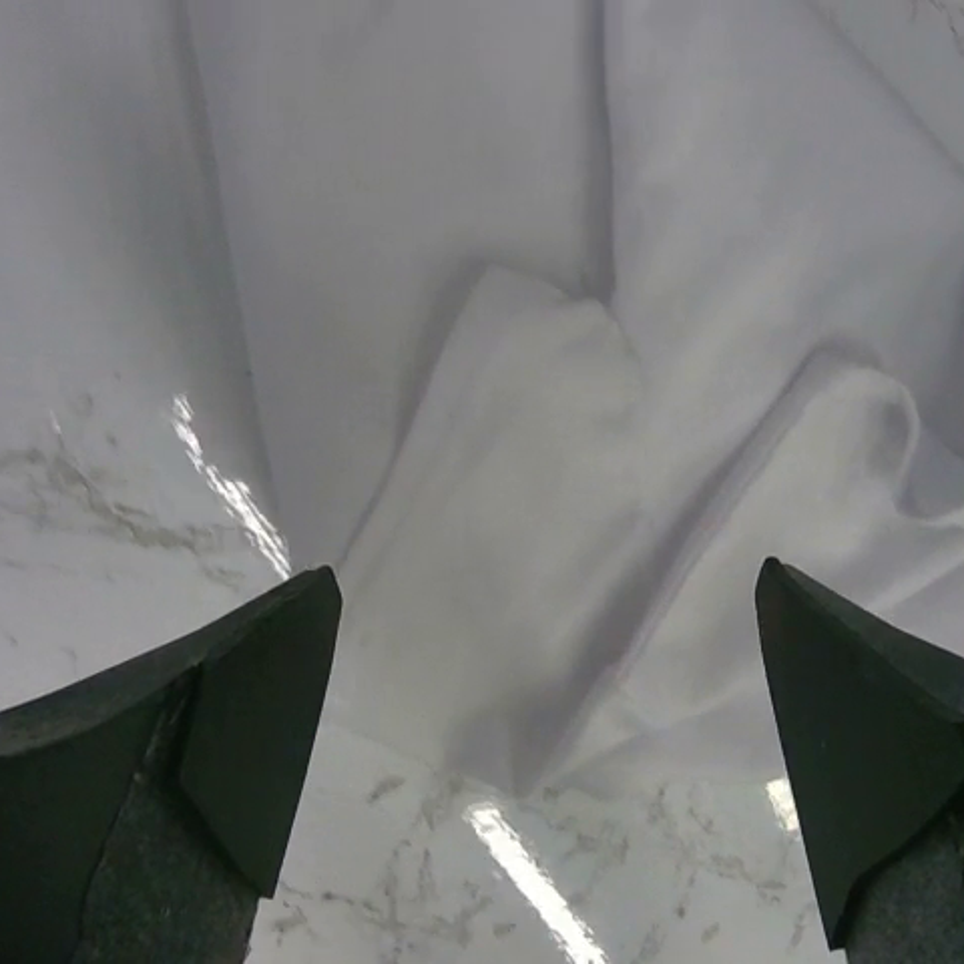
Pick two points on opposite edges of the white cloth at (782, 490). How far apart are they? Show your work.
True size ≈ 24.1 cm
Opposite edges: (668, 774), (925, 137)
Size in the image = √((925 − 668)² + (774 − 137)²) = 687 px
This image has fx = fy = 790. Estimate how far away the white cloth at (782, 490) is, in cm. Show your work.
Distance = focal length × true size / size in the image = 790 × 24.1 / 687 = 27.7 cm
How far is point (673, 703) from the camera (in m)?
0.27
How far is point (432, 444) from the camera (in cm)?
24.4
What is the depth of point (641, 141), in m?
0.23
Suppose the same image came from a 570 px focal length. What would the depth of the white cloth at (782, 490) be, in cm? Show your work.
Distance = focal length × true size / size in the image = 570 × 24.1 / 687 = 20.0 cm
